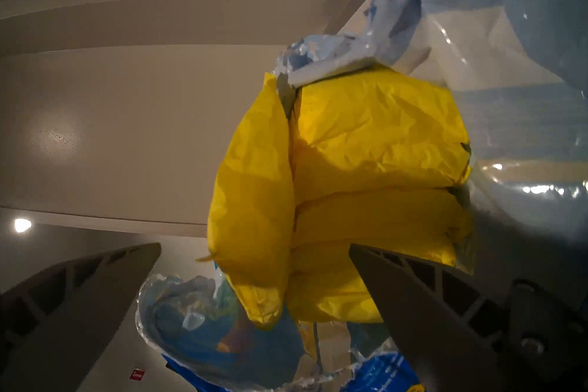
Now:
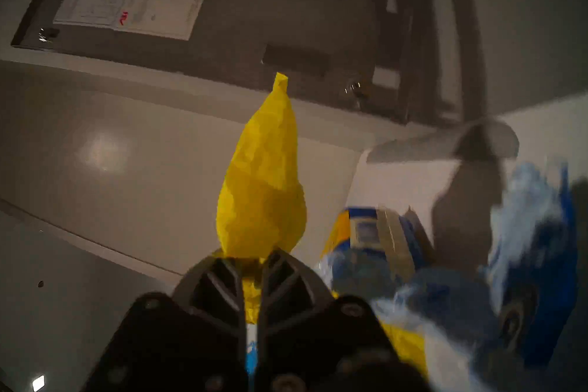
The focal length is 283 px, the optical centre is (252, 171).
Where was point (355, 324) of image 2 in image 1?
on the gripper
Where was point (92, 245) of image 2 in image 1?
[62, 216]
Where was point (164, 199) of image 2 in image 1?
[122, 147]
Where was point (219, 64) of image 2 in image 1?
out of view
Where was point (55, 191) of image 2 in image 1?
[10, 173]
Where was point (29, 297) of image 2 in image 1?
hidden
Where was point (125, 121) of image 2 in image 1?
[60, 75]
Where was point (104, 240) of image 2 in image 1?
[73, 207]
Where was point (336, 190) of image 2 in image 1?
hidden
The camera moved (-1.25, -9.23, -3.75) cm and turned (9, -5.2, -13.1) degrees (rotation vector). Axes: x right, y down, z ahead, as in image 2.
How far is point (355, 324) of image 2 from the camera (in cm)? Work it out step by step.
Same point in image 1: it moves with the camera, so can't triangulate
Depth by eye ≈ 7.2 cm
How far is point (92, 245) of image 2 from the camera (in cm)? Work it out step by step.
Same point in image 1: (62, 216)
Lens distortion: too large to triangulate
Depth by eye ≈ 80.5 cm
